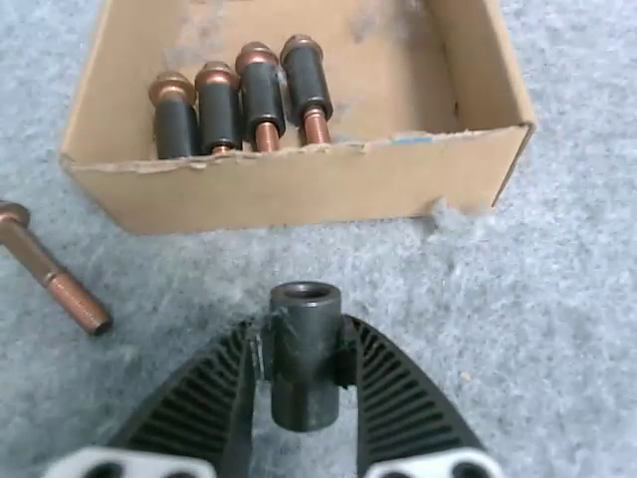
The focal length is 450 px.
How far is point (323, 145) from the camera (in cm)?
13.7
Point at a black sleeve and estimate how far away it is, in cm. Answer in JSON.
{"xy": [304, 368], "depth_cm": 10.9}
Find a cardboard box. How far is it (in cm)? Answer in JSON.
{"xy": [299, 190], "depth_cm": 15.6}
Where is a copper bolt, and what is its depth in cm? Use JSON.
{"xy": [50, 270], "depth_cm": 16.8}
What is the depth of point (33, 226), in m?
0.189
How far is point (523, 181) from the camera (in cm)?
18.7
